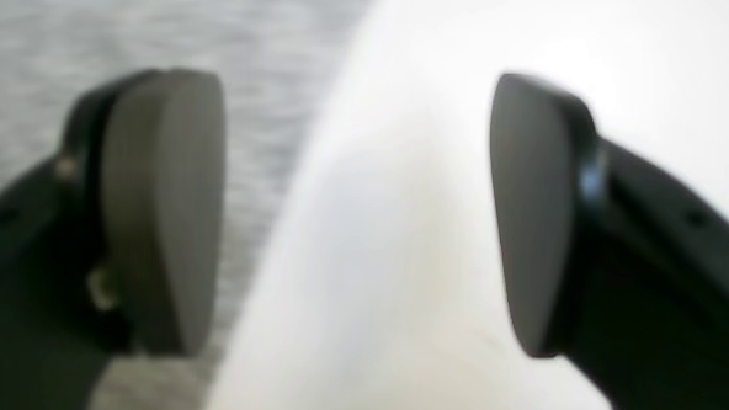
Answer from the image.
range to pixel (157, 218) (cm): 8.2
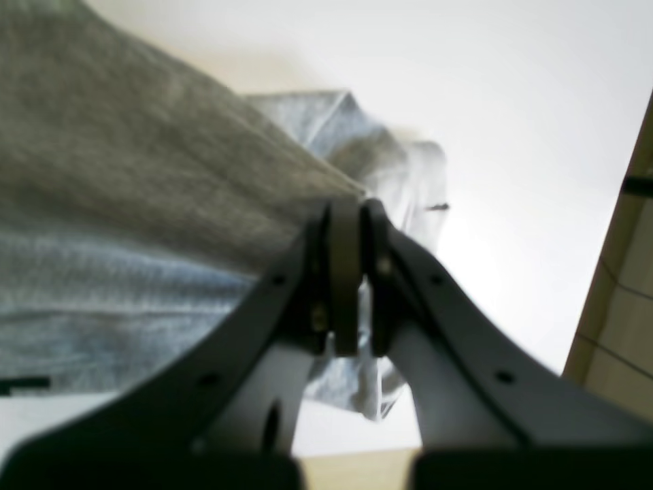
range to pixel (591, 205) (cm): 23.7
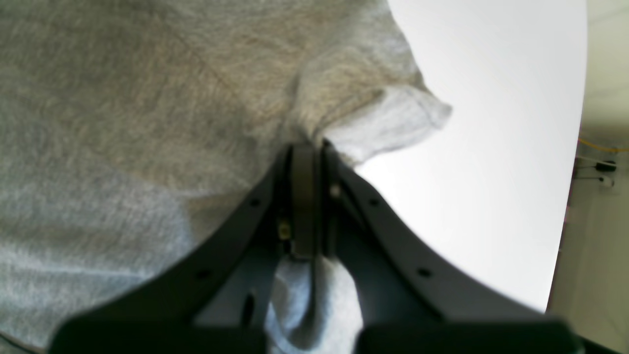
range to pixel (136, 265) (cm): 13.8
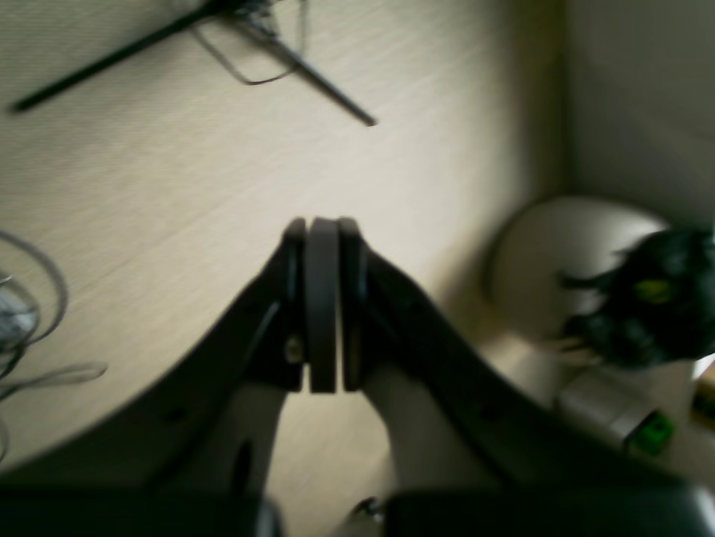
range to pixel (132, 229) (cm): 33.3
